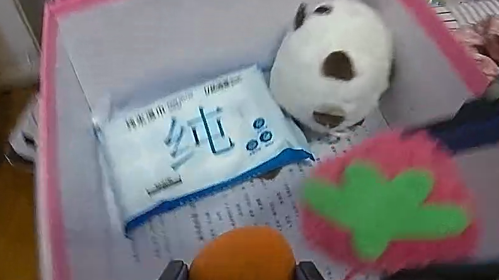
Moving the orange ball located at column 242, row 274 over to the panda plush requires a horizontal shift in the frame to the right.
The horizontal direction the blue-and-white wipes pack must move in the image to reach the panda plush is right.
The way the blue-and-white wipes pack must go, vertically in the frame, to land at the panda plush is up.
For the panda plush versus the orange ball in the camera frame, the vertical direction is up.
Camera depth of the panda plush relative to the orange ball: farther.
